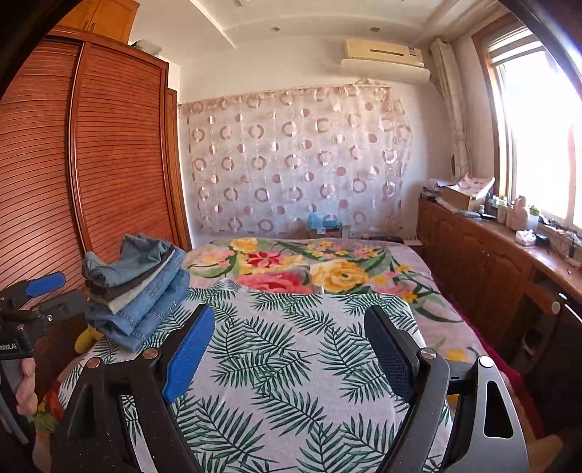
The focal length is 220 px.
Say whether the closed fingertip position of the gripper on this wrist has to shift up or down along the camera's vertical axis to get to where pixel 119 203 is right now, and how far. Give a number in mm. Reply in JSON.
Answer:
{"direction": "up", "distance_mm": 254}

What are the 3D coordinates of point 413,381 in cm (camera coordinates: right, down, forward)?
(4.6, 4.9, 6.3)

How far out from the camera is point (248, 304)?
1.678 feet

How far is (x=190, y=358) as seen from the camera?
0.283ft

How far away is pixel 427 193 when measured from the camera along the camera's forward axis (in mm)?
1789

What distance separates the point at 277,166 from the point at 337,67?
1176 mm

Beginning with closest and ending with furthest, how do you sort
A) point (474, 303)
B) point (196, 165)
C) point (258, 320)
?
point (258, 320), point (474, 303), point (196, 165)

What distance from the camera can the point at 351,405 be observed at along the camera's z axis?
26.0 centimetres

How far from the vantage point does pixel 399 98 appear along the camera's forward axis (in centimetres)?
160.7

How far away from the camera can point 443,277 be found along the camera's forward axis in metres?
1.50

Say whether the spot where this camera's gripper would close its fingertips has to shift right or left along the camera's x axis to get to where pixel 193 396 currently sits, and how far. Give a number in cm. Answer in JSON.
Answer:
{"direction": "left", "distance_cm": 15.2}

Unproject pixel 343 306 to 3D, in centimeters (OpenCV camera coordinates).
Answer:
(12.0, 13.0, 48.3)

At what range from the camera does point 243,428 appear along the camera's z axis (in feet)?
0.76

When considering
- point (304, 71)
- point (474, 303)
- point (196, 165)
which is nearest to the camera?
point (474, 303)

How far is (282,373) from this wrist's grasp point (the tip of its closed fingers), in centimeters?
26.0

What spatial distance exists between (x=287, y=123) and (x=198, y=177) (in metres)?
1.05

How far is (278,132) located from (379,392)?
2086mm

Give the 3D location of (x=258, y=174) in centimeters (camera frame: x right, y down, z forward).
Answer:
(-29.2, -71.4, 205.8)

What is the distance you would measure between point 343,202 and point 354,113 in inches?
34.06

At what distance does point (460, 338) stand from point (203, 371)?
2.749ft

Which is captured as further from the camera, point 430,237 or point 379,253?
point 430,237

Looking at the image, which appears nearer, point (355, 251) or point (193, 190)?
point (355, 251)

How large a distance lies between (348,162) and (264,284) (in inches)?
57.06

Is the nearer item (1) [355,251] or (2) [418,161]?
(1) [355,251]

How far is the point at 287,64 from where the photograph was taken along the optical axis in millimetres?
1624

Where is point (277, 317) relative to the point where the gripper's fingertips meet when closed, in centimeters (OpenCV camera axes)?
(-2.6, 11.1, 33.8)

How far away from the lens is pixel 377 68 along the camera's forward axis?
1.40 meters
